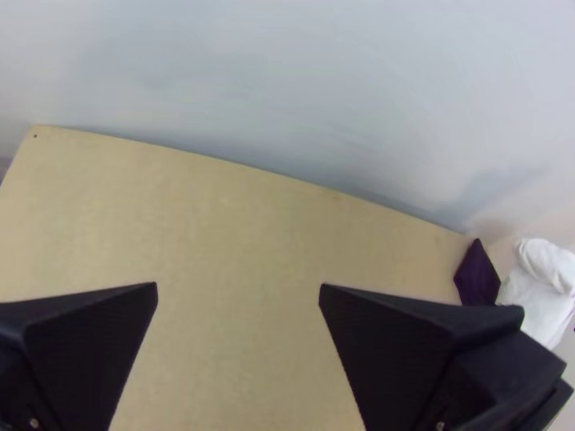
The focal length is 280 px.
Comparing how far point <162, 113> and point <449, 169> are from the camera, the farther is point <449, 169>.
Relative to the camera, point <228, 77> is deeper than point <142, 353> by 1.7 in.
In this image, the depth of point <29, 260> is roughly 10.4 in.
The image puts point <151, 253> at a depth of 13.7 in.
